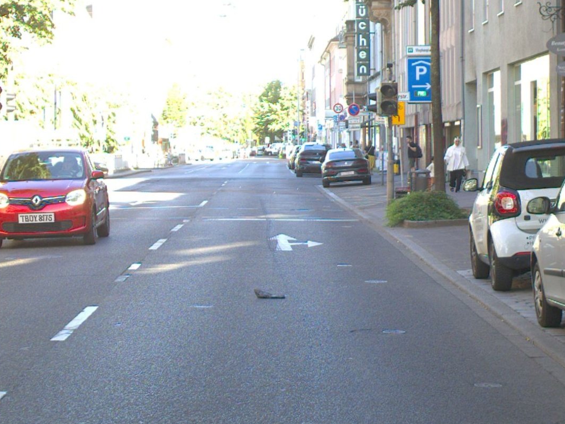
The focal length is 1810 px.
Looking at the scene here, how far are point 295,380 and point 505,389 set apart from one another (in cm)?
137

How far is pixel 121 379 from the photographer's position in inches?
472

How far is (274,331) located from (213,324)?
65cm

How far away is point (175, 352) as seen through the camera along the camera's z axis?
13.3m

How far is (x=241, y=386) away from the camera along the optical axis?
1164cm

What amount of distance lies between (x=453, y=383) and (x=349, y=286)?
296 inches

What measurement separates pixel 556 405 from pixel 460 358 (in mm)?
2224

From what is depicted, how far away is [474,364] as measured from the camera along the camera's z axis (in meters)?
13.1

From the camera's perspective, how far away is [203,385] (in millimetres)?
11624

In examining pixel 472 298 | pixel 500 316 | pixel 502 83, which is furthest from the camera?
pixel 502 83

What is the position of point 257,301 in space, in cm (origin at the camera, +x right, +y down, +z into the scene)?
(-24, 87, 1762)

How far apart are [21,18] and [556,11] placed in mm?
14037

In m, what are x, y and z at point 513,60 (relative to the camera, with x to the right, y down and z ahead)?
(6.13, -3.99, 47.88)

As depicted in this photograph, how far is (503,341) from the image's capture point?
14563mm

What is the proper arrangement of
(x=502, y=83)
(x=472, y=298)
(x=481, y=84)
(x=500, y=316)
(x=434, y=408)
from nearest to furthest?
(x=434, y=408), (x=500, y=316), (x=472, y=298), (x=502, y=83), (x=481, y=84)

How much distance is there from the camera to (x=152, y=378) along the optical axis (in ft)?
39.1

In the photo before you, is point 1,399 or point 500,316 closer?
point 1,399

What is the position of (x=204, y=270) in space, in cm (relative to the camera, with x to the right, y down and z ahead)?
(-93, 69, 2163)

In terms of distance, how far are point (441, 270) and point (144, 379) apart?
10.8 meters

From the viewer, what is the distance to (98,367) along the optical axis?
12542 mm

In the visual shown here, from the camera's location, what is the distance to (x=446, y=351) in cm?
1369

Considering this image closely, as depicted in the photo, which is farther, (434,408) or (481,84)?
(481,84)

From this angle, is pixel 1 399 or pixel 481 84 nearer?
pixel 1 399
